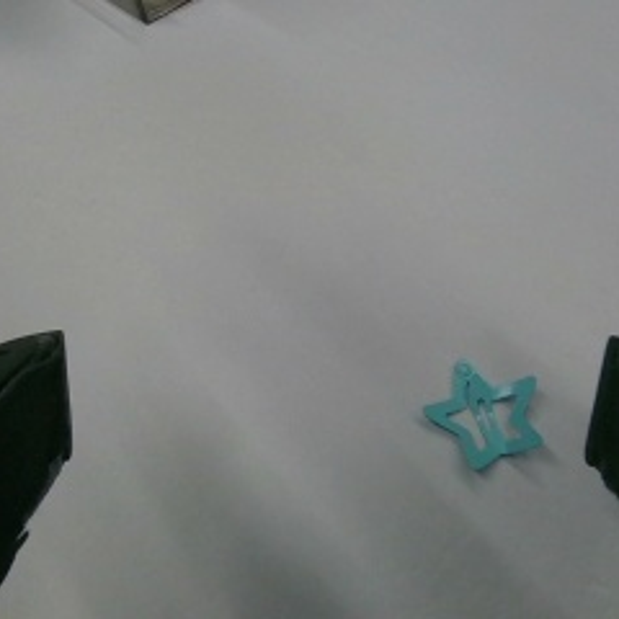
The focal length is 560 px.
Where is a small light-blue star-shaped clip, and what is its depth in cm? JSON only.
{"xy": [473, 398], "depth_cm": 14.0}
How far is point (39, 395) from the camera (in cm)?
7.8
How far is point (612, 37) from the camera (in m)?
0.22
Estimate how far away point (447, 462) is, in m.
0.13
